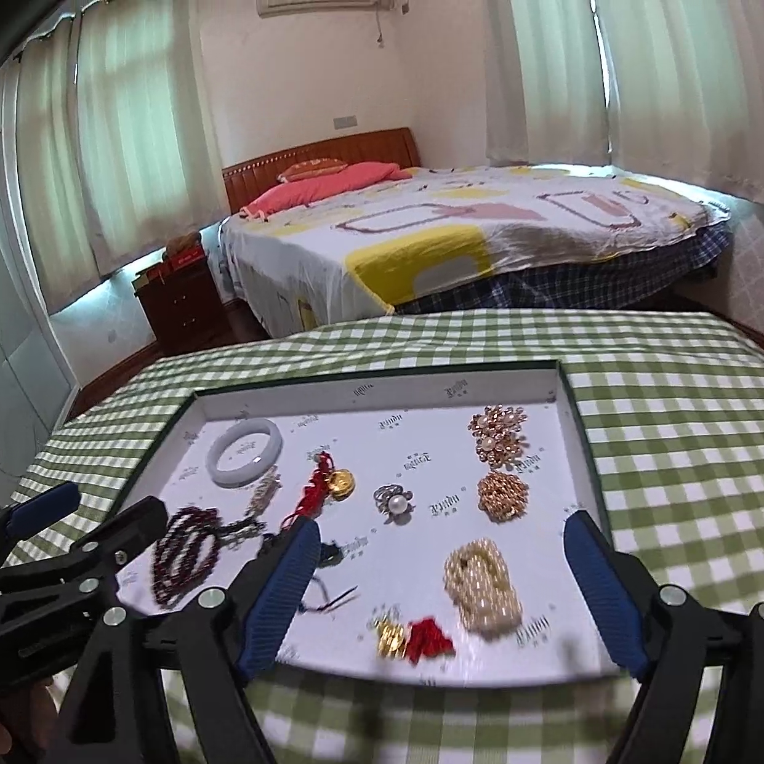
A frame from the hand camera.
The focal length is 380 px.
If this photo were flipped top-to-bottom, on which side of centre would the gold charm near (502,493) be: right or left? Right
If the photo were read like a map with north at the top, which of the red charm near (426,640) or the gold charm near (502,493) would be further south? The red charm
